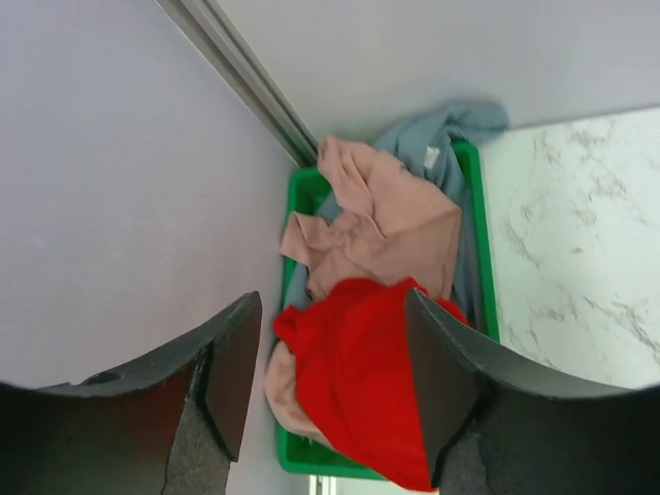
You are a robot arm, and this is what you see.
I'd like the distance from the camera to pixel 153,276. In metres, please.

0.306

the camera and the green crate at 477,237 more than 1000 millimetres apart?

no

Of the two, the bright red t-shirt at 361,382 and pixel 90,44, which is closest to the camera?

pixel 90,44

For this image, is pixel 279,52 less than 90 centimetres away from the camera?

yes

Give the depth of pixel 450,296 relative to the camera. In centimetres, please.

47.5

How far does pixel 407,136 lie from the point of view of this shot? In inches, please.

19.1

